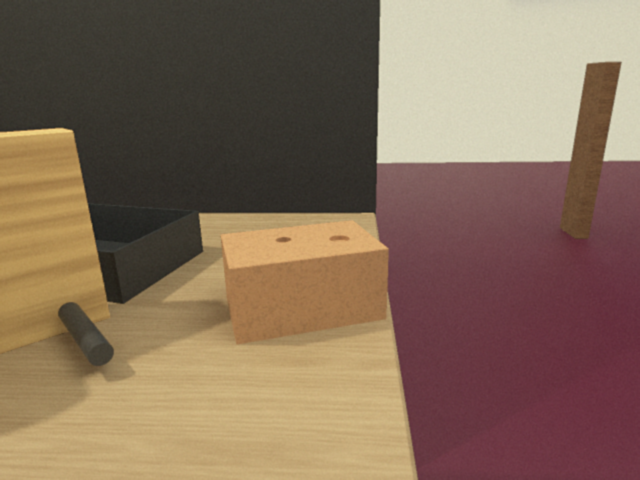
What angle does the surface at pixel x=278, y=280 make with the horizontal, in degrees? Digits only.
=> 90
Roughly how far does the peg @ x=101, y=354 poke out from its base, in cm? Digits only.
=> 6.6
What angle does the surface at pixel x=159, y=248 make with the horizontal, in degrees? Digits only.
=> 90
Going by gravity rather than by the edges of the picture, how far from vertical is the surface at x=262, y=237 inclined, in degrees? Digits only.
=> 90
